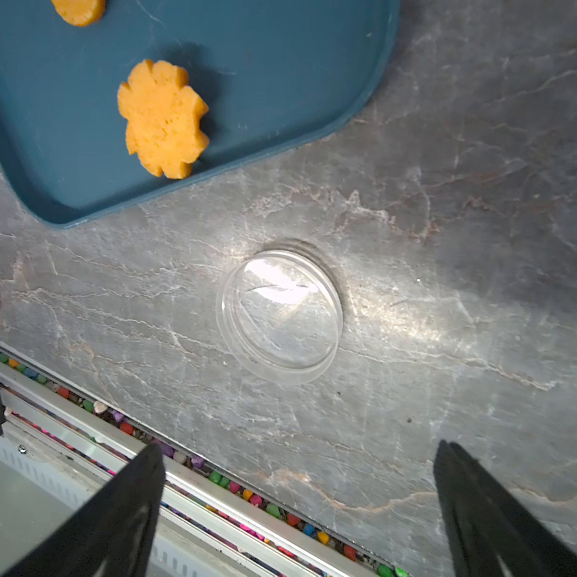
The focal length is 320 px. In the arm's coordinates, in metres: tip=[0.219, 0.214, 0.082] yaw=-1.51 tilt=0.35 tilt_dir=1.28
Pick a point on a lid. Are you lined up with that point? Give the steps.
Lid: pixel (279, 305)
Going straight down, the gripper lands at: (349, 339)
Error right in the picture ≈ -0.036 m
Error up in the picture ≈ 0.012 m
Picture right, in the arm's axes = (cos(yaw), sin(yaw)) = (cos(-1.51), sin(-1.51)) = (0.061, -0.998)
Picture up, in the arm's axes = (-sin(yaw), cos(yaw)) = (0.998, 0.061)
Move = error right * picture right + error up * picture up = -0.036 * (0.061, -0.998) + 0.012 * (0.998, 0.061) = (0.010, 0.037) m
Target = tip + move = (0.219, 0.214) + (0.010, 0.037) = (0.229, 0.251) m
Distance to move = sqrt(0.010^2 + 0.037^2) = 0.038 m
Lined up (within 0.02 m)? 0.038 >= 0.02, so no
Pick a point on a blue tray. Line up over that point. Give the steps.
Blue tray: pixel (285, 65)
Going straight down, the gripper lands at: (349, 339)
Error right in the picture ≈ -0.029 m
Error up in the picture ≈ 0.111 m
Picture right, in the arm's axes = (cos(yaw), sin(yaw)) = (cos(-1.51), sin(-1.51)) = (0.061, -0.998)
Picture up, in the arm's axes = (-sin(yaw), cos(yaw)) = (0.998, 0.061)
Move = error right * picture right + error up * picture up = -0.029 * (0.061, -0.998) + 0.111 * (0.998, 0.061) = (0.109, 0.036) m
Target = tip + move = (0.219, 0.214) + (0.109, 0.036) = (0.328, 0.250) m
Distance to move = sqrt(0.109^2 + 0.036^2) = 0.115 m
Lined up before the move (within 0.02 m)? 0.115 >= 0.02, so no
